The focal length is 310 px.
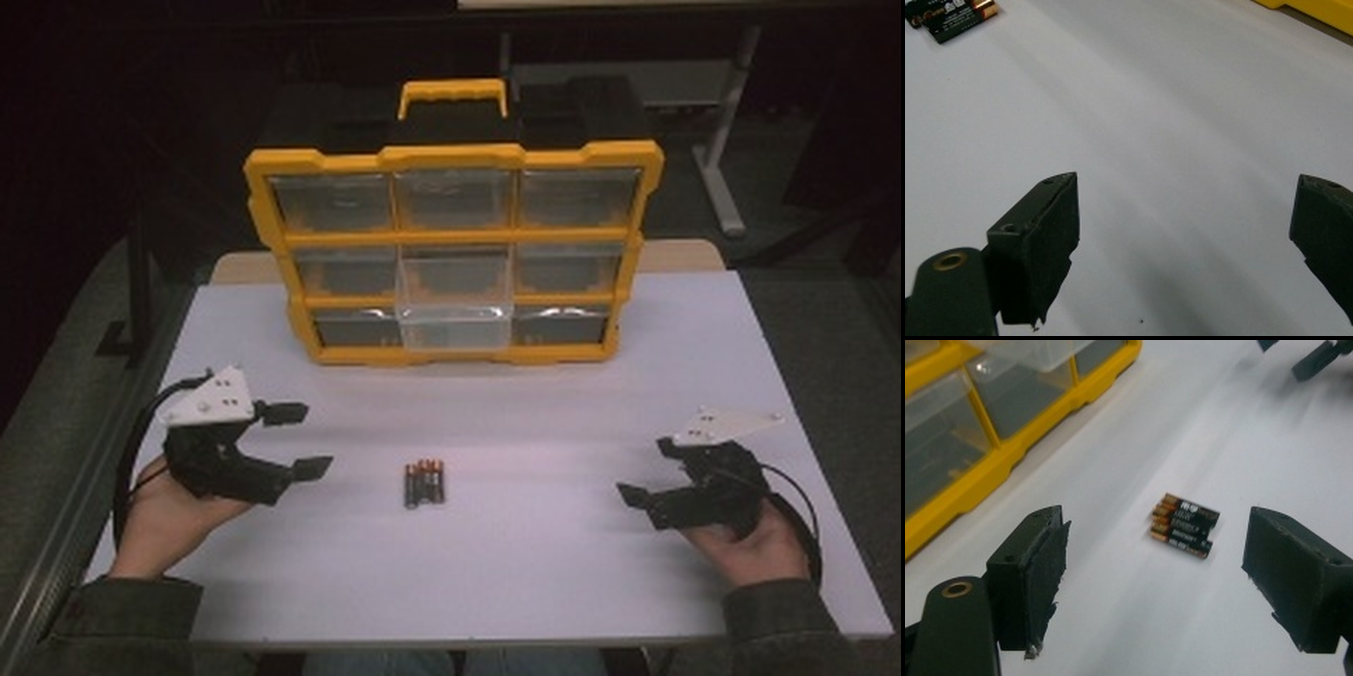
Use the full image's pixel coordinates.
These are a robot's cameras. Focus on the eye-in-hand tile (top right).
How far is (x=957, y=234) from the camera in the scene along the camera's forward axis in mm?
148

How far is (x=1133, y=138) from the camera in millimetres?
165

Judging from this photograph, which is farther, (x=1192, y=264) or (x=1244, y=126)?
(x=1244, y=126)

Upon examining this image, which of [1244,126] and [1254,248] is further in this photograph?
[1244,126]

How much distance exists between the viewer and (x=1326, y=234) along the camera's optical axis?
0.08 metres

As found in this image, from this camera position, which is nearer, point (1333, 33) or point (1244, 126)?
point (1244, 126)

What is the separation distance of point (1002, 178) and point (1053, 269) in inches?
3.91

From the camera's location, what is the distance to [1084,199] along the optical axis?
15.0 centimetres

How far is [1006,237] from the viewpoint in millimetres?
63

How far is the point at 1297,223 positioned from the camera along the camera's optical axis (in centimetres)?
8.9

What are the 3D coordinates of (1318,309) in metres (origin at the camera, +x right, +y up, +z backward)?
(0.074, -0.056, -0.112)

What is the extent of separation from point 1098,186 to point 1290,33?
0.17 m

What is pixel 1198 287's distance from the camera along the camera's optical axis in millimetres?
122

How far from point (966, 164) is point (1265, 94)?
0.563 feet

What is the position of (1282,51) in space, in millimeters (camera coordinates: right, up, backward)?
(101, 77, -191)

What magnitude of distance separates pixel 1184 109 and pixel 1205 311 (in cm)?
10.6

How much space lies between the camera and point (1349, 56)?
0.18 m
